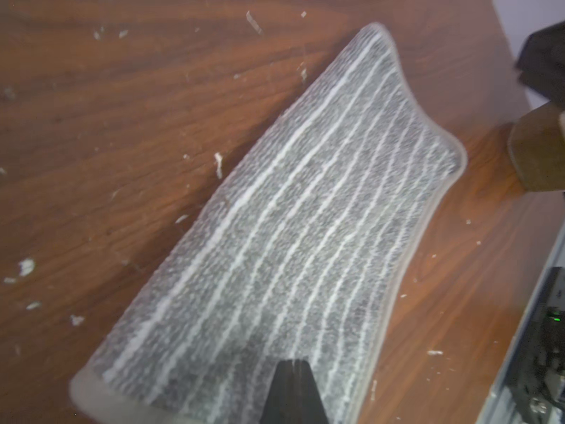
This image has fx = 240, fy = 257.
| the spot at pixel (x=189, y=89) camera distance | 0.128 meters. |
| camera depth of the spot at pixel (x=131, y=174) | 0.109 meters. |
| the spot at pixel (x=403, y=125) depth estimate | 0.187 meters. |
